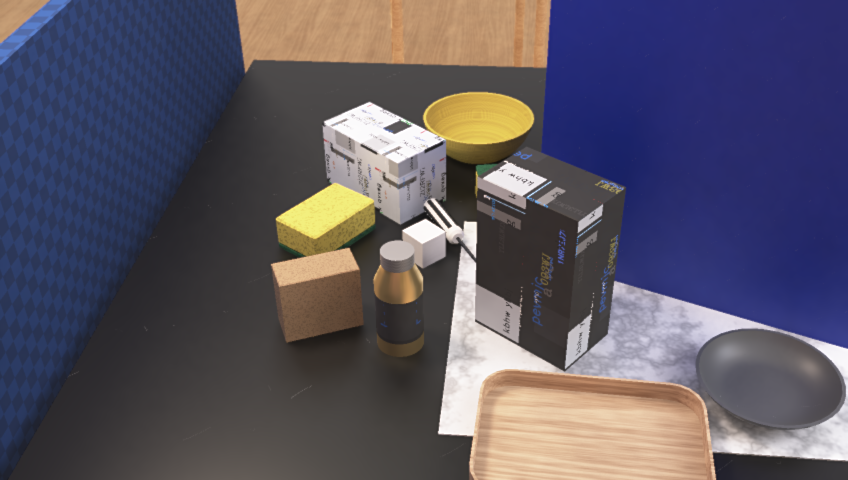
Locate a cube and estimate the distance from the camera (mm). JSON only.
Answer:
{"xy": [426, 242], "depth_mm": 955}

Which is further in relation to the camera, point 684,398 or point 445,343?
point 445,343

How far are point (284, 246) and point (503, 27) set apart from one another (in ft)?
8.018

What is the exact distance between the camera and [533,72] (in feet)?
4.416

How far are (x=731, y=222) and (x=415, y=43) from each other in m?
2.444

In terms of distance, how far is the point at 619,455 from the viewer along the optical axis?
75.5 cm

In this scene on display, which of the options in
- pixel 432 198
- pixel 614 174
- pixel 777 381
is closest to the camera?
pixel 777 381

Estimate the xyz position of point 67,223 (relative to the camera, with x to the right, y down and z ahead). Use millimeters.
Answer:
(-329, -15, 874)

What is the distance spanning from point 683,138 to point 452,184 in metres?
0.337

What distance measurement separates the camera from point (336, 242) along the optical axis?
0.983 metres

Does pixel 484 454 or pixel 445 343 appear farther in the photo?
pixel 445 343

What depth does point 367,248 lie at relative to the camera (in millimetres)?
1000

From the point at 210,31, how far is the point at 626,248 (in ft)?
2.136

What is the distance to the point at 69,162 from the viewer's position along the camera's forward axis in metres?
0.872

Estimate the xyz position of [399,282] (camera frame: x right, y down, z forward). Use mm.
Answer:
(-21, 37, 817)

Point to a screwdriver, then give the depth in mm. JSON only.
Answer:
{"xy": [446, 223], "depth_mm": 1001}

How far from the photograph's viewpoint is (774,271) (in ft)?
2.797

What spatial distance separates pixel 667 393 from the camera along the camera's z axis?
31.53 inches

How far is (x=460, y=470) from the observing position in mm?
751
